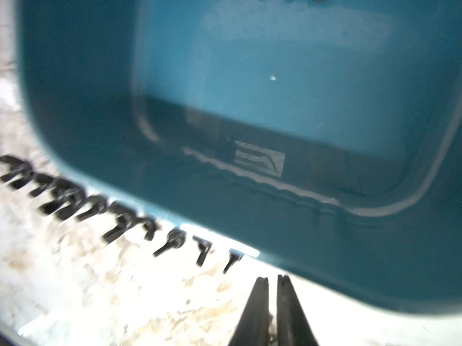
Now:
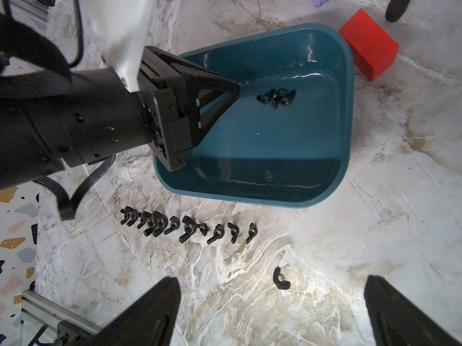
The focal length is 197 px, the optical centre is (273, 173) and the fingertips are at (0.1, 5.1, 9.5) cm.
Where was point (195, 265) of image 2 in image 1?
[133, 274]
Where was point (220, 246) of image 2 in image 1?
[177, 259]
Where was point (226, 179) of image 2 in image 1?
[196, 154]
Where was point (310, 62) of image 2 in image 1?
out of view
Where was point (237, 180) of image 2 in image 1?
[218, 161]
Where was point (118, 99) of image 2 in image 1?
out of view
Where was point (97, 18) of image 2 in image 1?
out of view
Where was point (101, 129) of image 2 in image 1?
out of view
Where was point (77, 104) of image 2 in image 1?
out of view
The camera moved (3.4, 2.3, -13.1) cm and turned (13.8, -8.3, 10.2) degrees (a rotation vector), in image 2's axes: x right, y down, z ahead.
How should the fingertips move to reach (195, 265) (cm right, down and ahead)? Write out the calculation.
Same point in image 1: (133, 274)
Lens distortion: small
Corrected for the turn = (133, 274) rotated by (-13.8, 8.3, -10.2) degrees = (177, 355)
Shift in y = 355 - 265 = 90 px
Pixels from centre = 355 - 173 = 182 px
Depth = (focal length · move down - pixels from centre · move ahead) / shift = (197 · 2.3 - 182 · (-13.1)) / 90 = (453.1 - (-2384.2)) / 90 = 2837.3 / 90 = 31.5 cm
Right of the camera ≈ -12.4 cm
Down from the camera ≈ 13.6 cm
From the fingertips = (right, down, depth) - fingertips = (-12.4, 13.6, 31.5) - (0.1, 5.1, 9.5) = (-12.5, 8.5, 22.0) cm
Is that point where the fingertips would close? no
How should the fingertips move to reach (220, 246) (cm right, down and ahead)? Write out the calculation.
Same point in image 1: (177, 259)
Lens distortion: small
Corrected for the turn = (177, 259) rotated by (-13.8, 8.3, -10.2) degrees = (221, 332)
Shift in y = 332 - 246 = 86 px
Pixels from centre = 332 - 173 = 159 px
Depth = (focal length · move down - pixels from centre · move ahead) / shift = (197 · 2.3 - 159 · (-13.1)) / 86 = (453.1 - (-2082.9)) / 86 = 2536 / 86 = 29.5 cm
Right of the camera ≈ -7.9 cm
Down from the camera ≈ 10.2 cm
From the fingertips = (right, down, depth) - fingertips = (-7.9, 10.2, 29.5) - (0.1, 5.1, 9.5) = (-8.0, 5.1, 20.0) cm
Is that point where the fingertips would close? no
